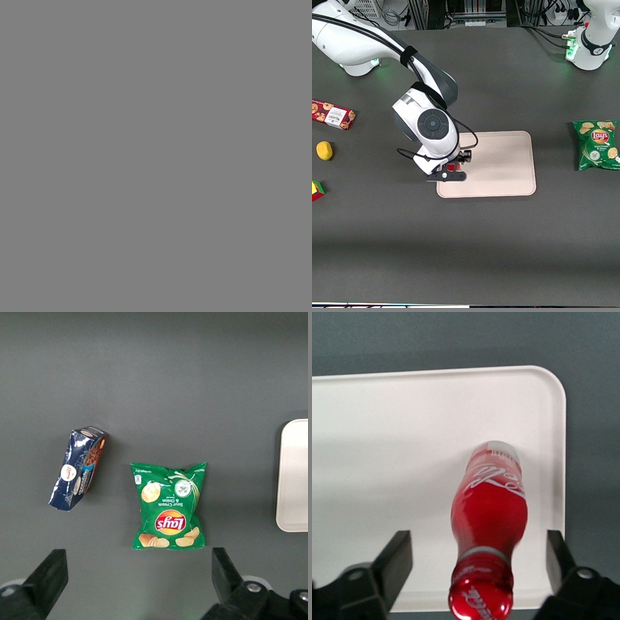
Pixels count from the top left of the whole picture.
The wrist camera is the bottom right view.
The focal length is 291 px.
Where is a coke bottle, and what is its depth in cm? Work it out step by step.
Pixel: (489, 524)
Opposite edges: (452, 530), (523, 533)
Size in pixels = √((523 − 452)² + (533 − 530)²) = 71 px
True size ≈ 3.7 cm
Depth = focal length × true size / size in pixels = 291 × 3.7 / 71 = 15.2 cm
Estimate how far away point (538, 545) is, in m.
0.313
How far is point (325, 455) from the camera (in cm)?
29.3
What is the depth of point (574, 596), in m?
0.086
